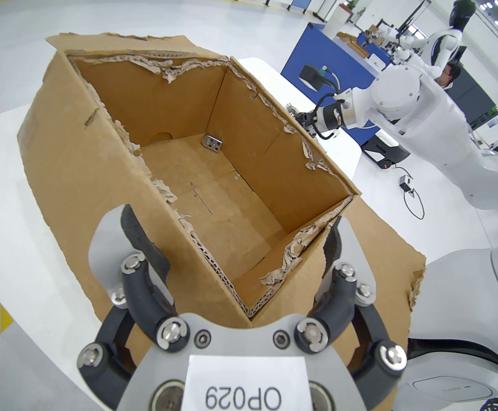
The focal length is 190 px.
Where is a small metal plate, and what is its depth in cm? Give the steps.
Pixel: (212, 143)
Endpoints: (201, 138), (220, 147)
Apparent size = √((220 − 201)² + (147 − 138)²) = 21 px
Physical size ≈ 4.6 cm
Distance from the camera = focal length × physical size / apparent size = 190 × 4.6 / 21 = 41.6 cm
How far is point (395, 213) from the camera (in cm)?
198.4
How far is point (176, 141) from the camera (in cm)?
38.0
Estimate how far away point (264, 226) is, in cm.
37.1
